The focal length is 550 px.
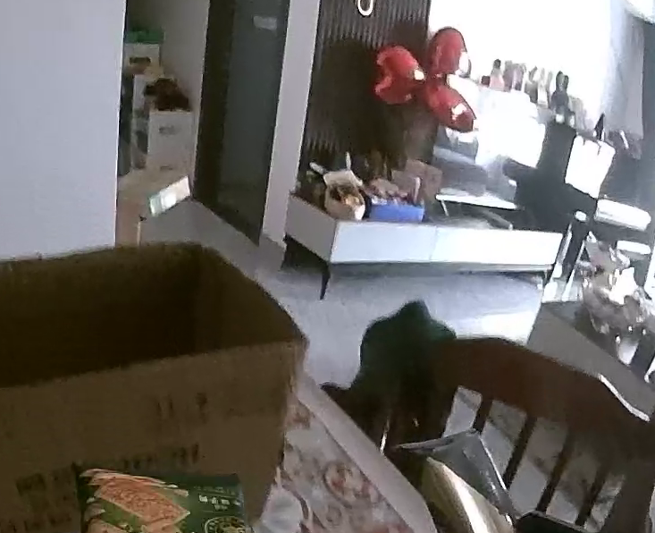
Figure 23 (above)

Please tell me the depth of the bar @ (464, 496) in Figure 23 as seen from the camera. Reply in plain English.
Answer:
15 centimeters.
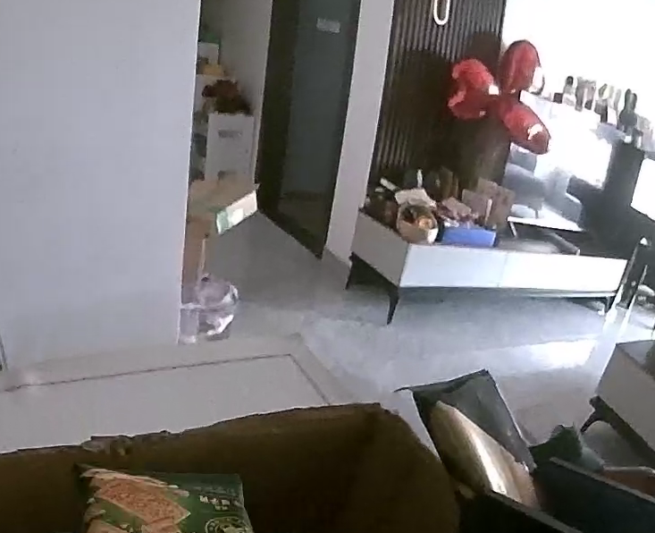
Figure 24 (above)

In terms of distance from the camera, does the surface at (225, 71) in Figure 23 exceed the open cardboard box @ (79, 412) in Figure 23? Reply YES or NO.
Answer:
YES
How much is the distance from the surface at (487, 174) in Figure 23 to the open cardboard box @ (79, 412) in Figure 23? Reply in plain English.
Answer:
My estimate is 343 centimeters.
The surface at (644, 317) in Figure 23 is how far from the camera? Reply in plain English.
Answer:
Maybe 188 centimeters.
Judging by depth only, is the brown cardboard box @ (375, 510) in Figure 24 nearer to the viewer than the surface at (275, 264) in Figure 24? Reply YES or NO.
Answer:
YES
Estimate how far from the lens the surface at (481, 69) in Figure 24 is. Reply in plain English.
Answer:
Roughly 242 centimeters from the viewpoint.
